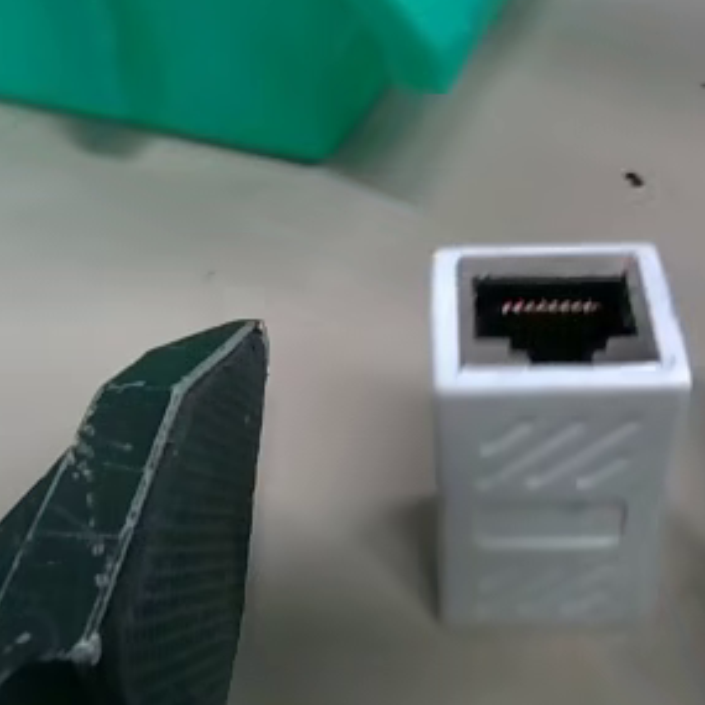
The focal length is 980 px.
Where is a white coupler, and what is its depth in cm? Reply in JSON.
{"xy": [555, 429], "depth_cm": 8.1}
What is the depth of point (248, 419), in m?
0.10
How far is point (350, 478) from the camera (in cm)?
10.8
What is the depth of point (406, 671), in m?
0.09
